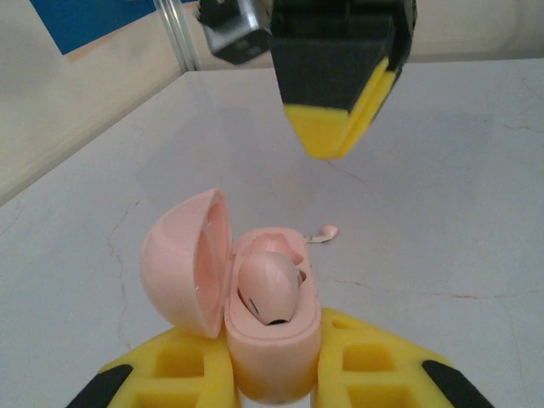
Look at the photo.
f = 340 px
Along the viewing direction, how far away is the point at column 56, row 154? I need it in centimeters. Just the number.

56

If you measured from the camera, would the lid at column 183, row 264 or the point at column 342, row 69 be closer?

lid at column 183, row 264

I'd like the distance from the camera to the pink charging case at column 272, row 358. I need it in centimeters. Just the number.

6

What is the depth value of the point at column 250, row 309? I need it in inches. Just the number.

3

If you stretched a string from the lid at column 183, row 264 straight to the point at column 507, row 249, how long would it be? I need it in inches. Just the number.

11

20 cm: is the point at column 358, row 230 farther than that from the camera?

yes

